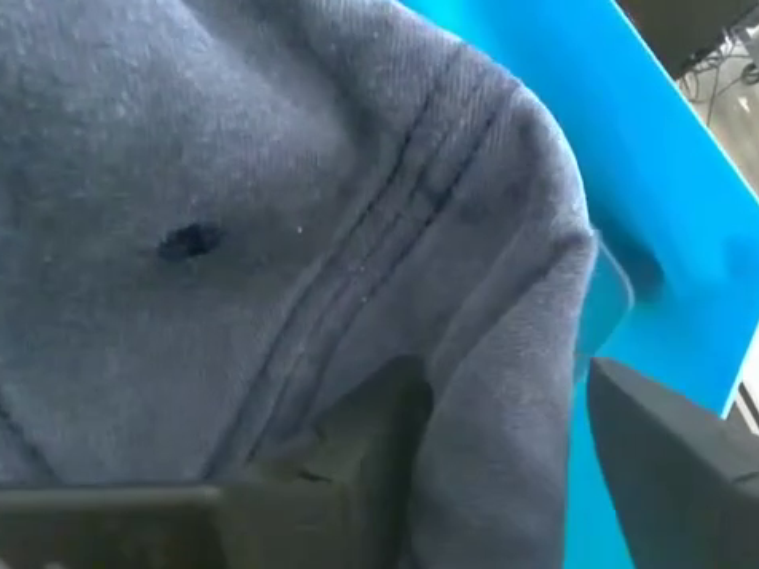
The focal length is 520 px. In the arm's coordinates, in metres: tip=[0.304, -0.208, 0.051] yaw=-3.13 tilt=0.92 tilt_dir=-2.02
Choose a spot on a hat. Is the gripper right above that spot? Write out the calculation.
Hat: at (503, 321)
Where the gripper would land: (509, 377)
Offset right in the picture ≈ -0.011 m
Offset up in the picture ≈ 0.006 m
Picture right, in the arm's axes = (cos(yaw), sin(yaw)) = (cos(-3.13), sin(-3.13)) = (-1.000, -0.012)
Picture up, in the arm's axes = (-sin(yaw), cos(yaw)) = (0.012, -1.000)
Move = offset right · picture right + offset up · picture up = -0.011 · (-1.000, -0.012) + 0.006 · (0.012, -1.000) = (0.011, -0.006) m
Target = tip + move = (0.304, -0.208) + (0.011, -0.006) = (0.315, -0.214) m
Length of the move = √(0.011² + (-0.006)²) = 0.013 m
Lined up (within 0.02 m)? 0.013 < 0.02, so yes
